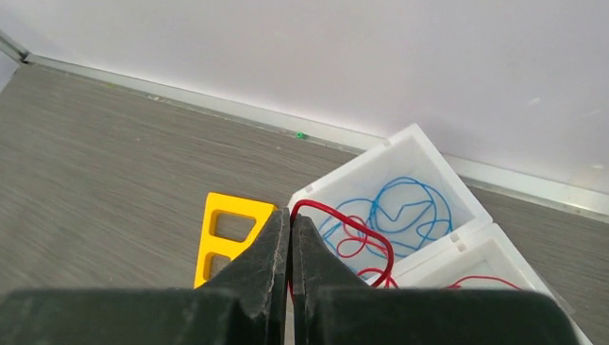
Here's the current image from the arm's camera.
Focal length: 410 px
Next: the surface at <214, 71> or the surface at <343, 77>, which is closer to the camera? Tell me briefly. The surface at <343, 77> sits closer.
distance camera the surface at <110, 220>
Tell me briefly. Its depth is about 577 millimetres.
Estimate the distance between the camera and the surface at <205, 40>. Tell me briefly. The depth is 481 millimetres.
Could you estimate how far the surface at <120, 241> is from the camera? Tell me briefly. Roughly 555 millimetres from the viewpoint.
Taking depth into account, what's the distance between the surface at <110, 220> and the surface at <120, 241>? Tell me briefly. Straight line: 42 millimetres.
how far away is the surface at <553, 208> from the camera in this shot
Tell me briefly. Roughly 406 millimetres.
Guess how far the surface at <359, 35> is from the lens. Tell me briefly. Roughly 355 millimetres from the viewpoint.
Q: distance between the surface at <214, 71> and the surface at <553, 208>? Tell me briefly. approx 431 millimetres
